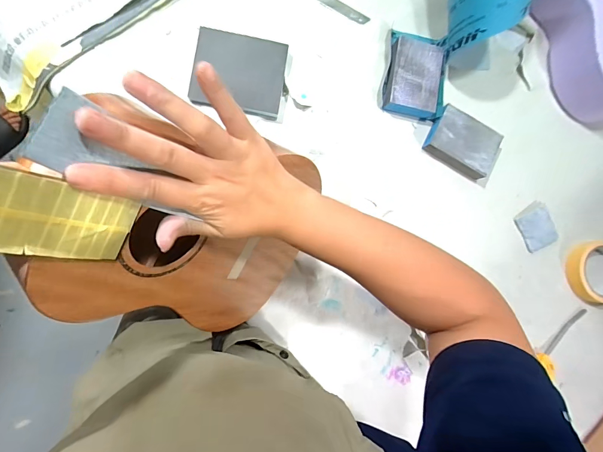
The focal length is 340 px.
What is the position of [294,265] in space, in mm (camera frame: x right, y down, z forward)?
(-9, 54, 459)

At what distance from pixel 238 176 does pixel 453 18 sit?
41.4 cm

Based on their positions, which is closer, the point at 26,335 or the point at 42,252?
the point at 42,252

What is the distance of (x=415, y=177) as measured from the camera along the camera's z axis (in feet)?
1.659

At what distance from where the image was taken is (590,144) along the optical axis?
565mm

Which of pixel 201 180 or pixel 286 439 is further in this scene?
pixel 201 180

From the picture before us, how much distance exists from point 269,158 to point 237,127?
3.5 centimetres

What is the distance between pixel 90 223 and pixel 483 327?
0.968ft

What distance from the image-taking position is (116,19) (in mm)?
439

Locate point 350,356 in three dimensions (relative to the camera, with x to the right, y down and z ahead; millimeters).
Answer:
(67, 181, 468)

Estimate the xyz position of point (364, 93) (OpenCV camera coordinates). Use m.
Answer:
(0.093, -0.195, 0.498)

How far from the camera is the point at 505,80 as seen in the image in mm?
535

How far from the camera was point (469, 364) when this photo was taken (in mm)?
259

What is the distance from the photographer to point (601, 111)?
1.741 feet

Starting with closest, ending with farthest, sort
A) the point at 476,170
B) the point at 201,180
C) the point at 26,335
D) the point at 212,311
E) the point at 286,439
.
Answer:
the point at 286,439 < the point at 201,180 < the point at 212,311 < the point at 476,170 < the point at 26,335

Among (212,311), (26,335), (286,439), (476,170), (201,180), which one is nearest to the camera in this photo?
(286,439)

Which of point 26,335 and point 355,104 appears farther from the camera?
point 26,335

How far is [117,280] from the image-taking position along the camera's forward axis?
0.243 metres

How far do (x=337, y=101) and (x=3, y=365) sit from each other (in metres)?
1.299

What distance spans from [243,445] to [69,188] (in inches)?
6.66

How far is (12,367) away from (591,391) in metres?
1.482

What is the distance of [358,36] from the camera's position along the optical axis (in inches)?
19.66

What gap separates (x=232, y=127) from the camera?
0.770 ft
